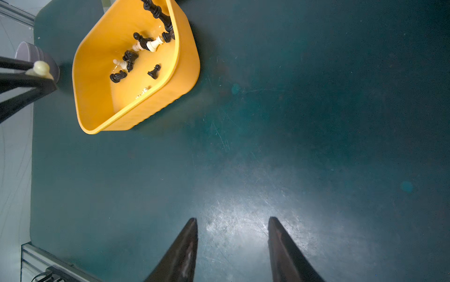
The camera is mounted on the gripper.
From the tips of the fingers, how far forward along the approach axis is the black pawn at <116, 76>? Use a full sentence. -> Ignoring sideways offset, the black pawn at <116, 76> is ahead of the fingertips along the gripper's axis by 28.2 cm.
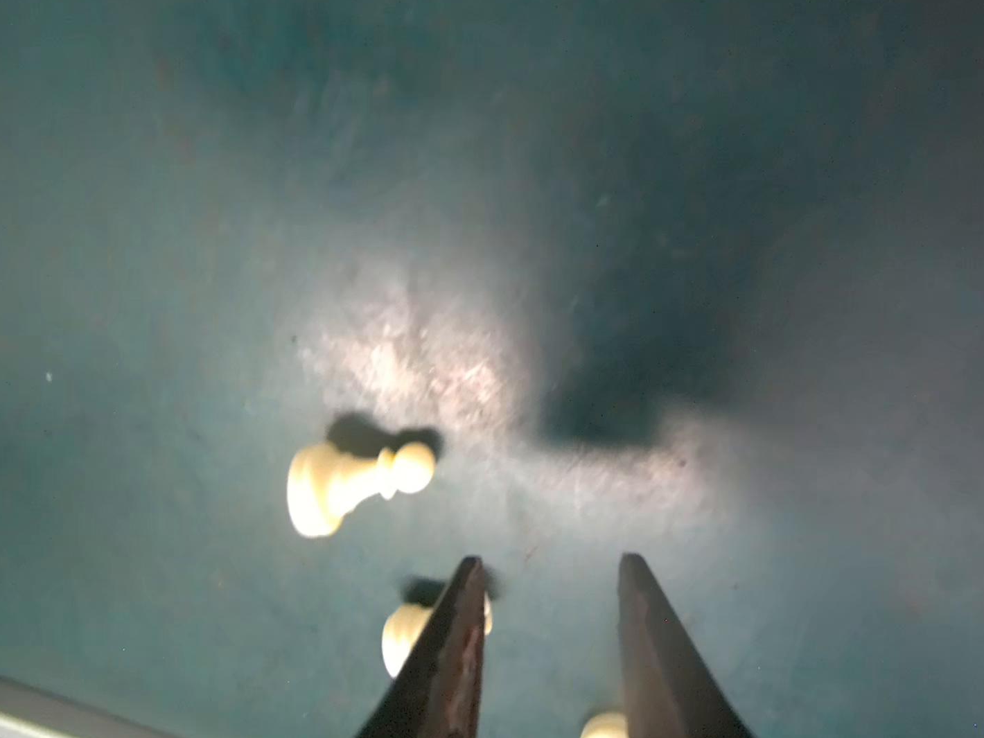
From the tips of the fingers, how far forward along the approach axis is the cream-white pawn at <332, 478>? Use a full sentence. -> Ignoring sideways offset, the cream-white pawn at <332, 478> is ahead of the fingertips along the gripper's axis by 3.3 cm.
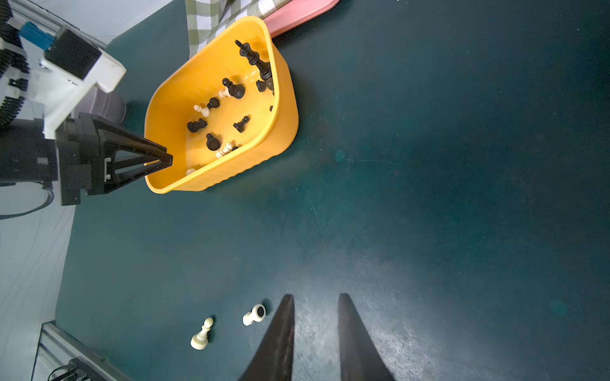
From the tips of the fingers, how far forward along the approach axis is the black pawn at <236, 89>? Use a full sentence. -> Ignoring sideways offset, the black pawn at <236, 89> is ahead of the fingertips along the gripper's axis by 29.2 cm.
